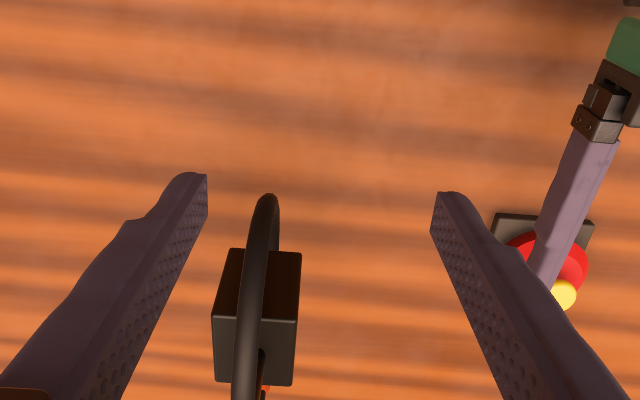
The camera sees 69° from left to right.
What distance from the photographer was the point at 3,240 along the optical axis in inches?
14.56

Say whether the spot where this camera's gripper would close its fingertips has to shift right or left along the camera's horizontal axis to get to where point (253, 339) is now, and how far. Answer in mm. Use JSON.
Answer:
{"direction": "left", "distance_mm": 27}

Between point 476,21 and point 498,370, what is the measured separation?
0.240 metres

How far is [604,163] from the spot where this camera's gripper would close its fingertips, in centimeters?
14.4

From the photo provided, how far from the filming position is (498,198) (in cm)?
34.7

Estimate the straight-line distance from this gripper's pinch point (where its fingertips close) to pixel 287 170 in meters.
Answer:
0.172

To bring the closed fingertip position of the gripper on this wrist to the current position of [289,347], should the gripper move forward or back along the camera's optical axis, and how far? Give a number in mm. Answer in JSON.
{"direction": "forward", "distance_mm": 54}

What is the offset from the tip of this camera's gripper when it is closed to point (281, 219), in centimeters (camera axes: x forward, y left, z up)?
(19.0, 3.0, -1.4)

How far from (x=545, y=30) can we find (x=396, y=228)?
0.167 meters

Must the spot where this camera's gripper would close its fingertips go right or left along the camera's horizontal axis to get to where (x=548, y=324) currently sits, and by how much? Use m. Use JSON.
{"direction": "right", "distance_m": 0.049}

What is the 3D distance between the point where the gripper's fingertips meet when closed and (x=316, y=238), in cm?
20.0

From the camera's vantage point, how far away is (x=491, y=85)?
0.306 meters

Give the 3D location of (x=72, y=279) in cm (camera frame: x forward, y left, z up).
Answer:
(38.8, 20.6, -6.6)

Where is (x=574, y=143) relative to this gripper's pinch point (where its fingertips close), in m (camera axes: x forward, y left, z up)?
(0.059, -0.123, 0.029)

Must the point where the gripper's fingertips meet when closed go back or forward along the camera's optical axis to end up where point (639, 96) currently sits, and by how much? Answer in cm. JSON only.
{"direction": "forward", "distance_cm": 2.6}

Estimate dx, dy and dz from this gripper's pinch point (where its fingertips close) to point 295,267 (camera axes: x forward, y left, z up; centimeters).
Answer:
(7.4, 1.3, -3.4)

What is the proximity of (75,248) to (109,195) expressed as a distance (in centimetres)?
6.2

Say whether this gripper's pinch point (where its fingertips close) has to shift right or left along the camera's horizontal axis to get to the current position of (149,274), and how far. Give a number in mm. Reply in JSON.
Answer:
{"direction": "left", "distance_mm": 40}

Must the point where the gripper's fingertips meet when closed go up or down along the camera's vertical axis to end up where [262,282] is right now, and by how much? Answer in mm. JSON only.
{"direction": "down", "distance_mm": 33}

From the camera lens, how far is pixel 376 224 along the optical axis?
0.359m
